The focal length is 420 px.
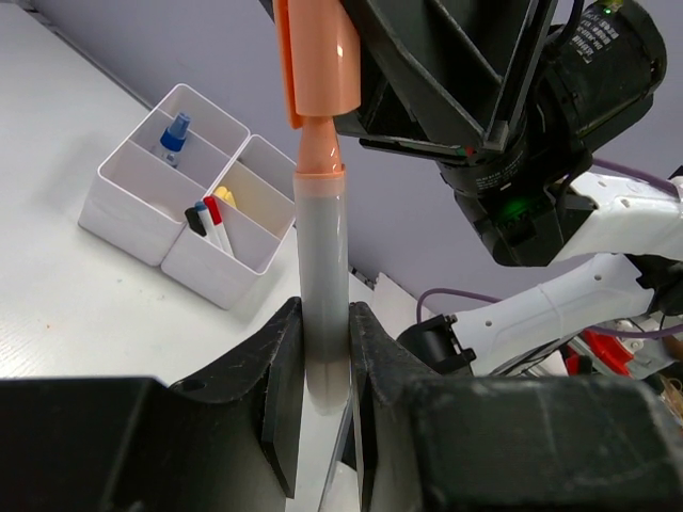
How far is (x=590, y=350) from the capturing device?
4.228ft

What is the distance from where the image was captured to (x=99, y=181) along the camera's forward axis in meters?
0.38

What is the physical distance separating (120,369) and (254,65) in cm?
49.6

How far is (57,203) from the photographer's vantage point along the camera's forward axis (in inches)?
16.48

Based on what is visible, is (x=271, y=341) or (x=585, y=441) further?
(x=271, y=341)

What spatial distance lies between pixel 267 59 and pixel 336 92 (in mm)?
608

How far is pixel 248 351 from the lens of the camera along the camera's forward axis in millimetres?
95

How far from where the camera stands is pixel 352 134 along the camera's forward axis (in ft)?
0.59

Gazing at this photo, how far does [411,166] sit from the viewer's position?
66.9cm

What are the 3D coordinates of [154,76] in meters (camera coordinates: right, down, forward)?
(-0.314, -0.306, 0.682)

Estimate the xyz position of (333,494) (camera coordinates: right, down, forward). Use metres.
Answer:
(-0.011, 0.218, 0.389)

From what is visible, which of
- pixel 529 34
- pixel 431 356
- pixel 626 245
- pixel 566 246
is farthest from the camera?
pixel 431 356

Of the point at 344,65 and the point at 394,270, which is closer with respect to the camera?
the point at 344,65

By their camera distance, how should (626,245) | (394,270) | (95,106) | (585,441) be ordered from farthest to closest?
(394,270) > (95,106) > (626,245) > (585,441)

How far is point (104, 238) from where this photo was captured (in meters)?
0.42

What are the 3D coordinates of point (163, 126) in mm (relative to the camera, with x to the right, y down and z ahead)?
(-194, -145, 444)

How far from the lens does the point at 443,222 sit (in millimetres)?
701

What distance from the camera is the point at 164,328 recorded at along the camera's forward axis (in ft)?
1.33

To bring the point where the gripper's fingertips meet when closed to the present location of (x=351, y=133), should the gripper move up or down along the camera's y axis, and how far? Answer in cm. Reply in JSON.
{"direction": "up", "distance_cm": 7.1}

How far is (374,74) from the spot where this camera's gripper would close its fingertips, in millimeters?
95

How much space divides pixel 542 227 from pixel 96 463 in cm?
27.4

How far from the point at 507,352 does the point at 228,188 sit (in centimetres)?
35.5

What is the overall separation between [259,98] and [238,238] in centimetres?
31.2

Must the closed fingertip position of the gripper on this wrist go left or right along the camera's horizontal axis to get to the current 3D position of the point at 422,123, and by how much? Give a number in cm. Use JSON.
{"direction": "right", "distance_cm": 3.3}

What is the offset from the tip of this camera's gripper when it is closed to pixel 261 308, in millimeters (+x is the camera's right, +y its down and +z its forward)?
(-95, 41, 361)

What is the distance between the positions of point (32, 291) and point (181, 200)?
157 millimetres

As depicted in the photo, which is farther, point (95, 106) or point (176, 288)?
point (95, 106)
